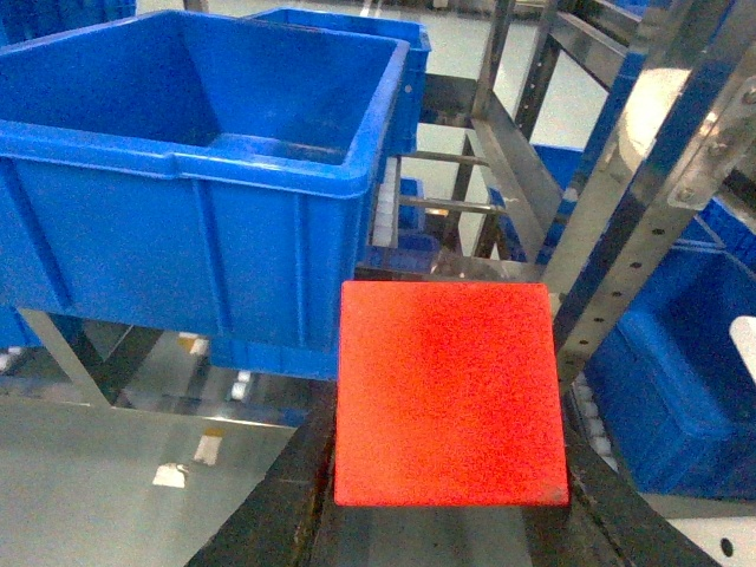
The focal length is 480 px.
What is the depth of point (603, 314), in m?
0.621
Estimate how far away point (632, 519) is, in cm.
6.4
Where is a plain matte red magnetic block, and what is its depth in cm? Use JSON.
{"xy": [447, 396], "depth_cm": 7.3}
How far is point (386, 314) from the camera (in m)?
0.076
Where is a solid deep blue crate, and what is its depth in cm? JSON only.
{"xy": [189, 165], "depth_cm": 27.4}
